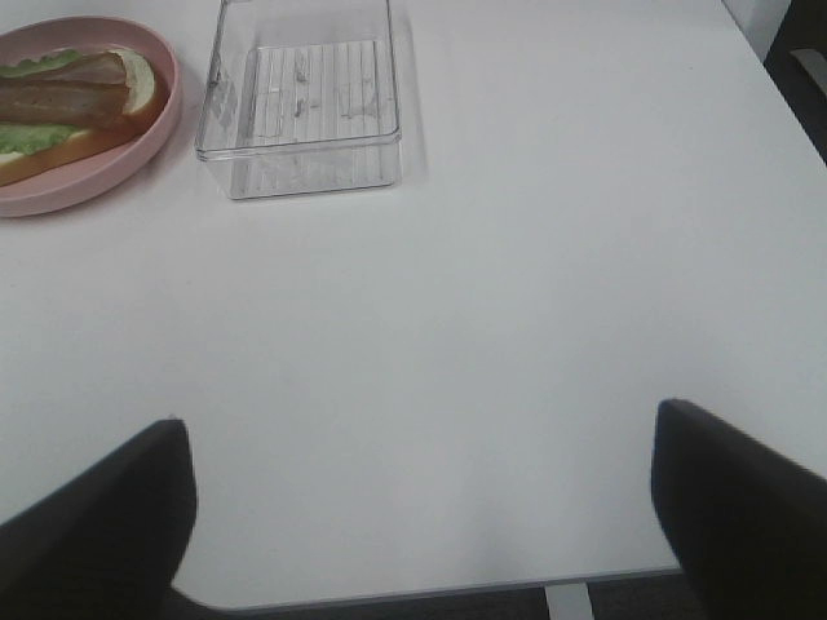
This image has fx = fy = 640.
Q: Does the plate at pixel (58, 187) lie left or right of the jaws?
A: Left
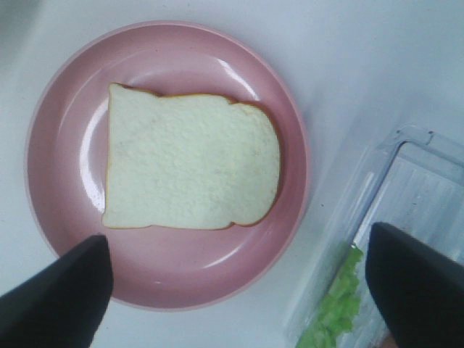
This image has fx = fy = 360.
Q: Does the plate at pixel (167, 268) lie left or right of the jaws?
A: Left
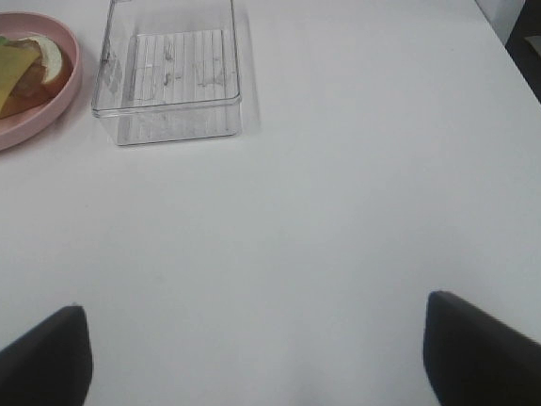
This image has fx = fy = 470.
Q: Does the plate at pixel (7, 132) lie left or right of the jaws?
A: Left
